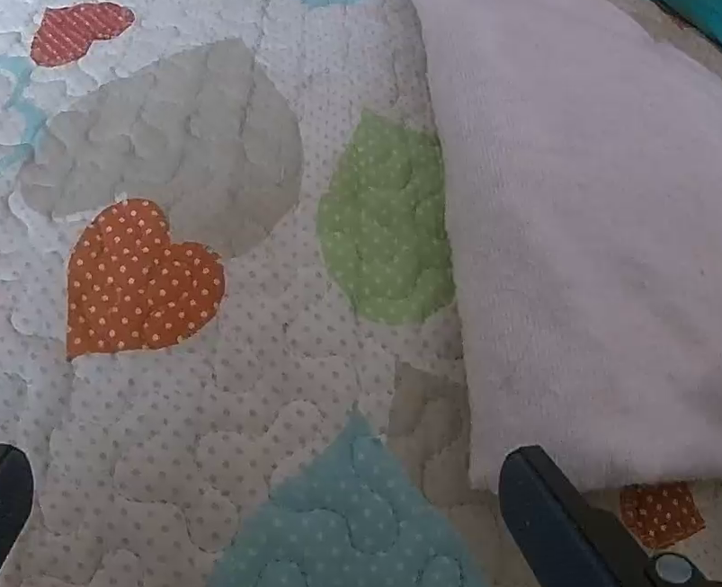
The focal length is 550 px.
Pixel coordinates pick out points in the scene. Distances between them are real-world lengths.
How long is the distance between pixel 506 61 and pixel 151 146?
0.467 ft

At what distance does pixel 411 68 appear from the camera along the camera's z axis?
252mm

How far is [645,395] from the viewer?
0.143 m

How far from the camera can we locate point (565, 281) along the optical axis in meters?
0.153

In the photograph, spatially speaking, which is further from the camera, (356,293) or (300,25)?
(300,25)

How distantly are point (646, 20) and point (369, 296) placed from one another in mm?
350

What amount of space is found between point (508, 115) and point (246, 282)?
0.105m

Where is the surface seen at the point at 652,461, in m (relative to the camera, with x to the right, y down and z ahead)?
(0.083, 0.046, 0.134)

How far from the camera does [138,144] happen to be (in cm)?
20.2

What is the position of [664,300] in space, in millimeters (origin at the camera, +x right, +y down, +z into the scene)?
(99, 3, 159)

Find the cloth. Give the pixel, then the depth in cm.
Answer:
(624, 260), 16.1 cm

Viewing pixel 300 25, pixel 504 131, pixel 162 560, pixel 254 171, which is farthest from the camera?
pixel 300 25

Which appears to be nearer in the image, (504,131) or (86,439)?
(86,439)

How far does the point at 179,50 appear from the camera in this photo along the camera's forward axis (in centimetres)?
23.9

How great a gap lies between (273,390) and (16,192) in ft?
0.415

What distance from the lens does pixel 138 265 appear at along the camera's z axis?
6.76 inches

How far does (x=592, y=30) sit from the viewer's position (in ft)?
0.813

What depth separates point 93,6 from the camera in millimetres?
252
